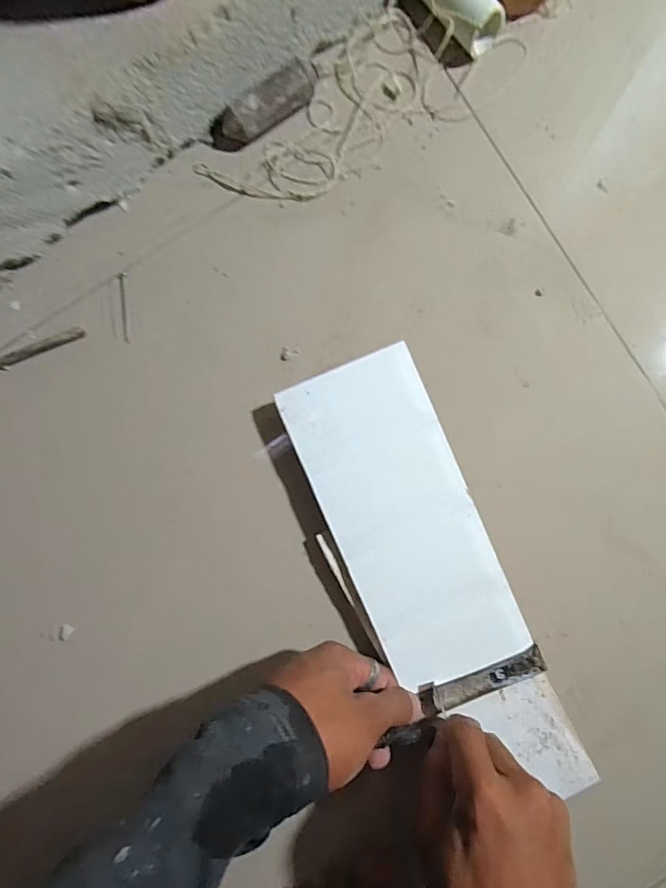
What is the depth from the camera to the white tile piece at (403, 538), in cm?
34.6
